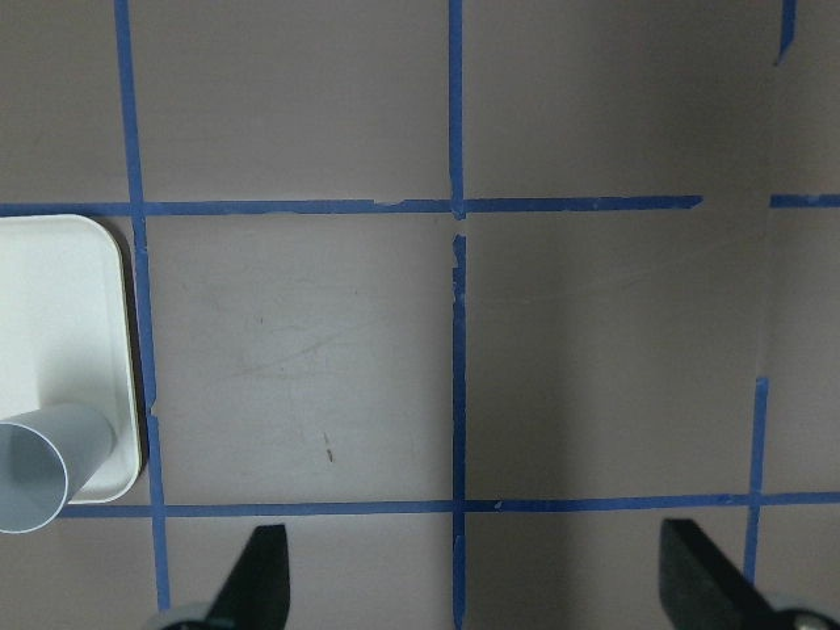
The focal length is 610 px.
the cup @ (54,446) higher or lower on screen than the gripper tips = higher
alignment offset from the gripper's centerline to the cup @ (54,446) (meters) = left: 0.253 / down: 0.053
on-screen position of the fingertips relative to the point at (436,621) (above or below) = above
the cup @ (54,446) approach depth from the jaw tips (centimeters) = 22.7
